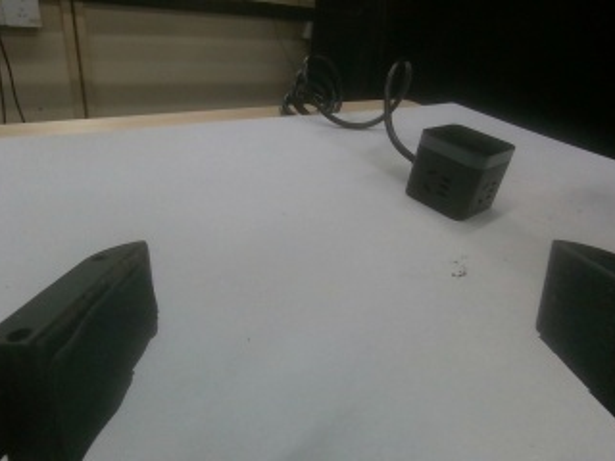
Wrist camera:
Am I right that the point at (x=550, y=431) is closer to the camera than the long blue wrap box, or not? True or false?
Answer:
long blue wrap box not found
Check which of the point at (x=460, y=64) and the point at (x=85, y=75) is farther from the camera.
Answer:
point at (x=85, y=75)
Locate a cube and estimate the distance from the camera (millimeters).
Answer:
(x=458, y=171), 318 mm
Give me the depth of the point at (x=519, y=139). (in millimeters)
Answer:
573
